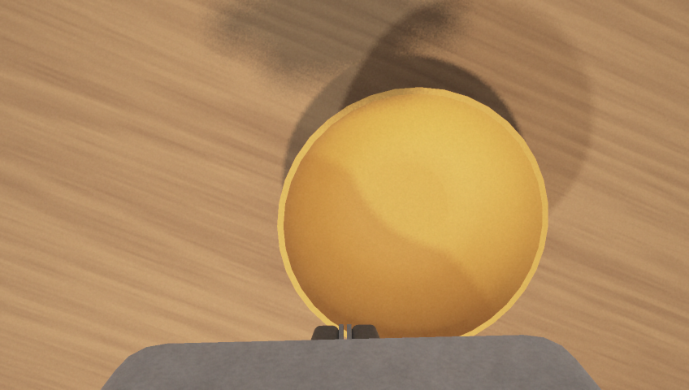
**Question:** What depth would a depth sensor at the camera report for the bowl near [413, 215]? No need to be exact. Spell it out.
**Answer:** thirty-one centimetres

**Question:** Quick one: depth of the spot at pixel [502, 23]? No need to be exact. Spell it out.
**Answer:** thirty centimetres

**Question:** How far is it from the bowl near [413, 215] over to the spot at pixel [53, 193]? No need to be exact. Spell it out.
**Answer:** twenty centimetres

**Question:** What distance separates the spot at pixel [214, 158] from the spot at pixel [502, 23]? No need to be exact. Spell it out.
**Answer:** seventeen centimetres

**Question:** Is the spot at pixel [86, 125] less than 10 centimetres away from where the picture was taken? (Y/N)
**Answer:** N

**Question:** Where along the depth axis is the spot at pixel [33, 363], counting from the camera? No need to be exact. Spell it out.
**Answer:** thirty-two centimetres

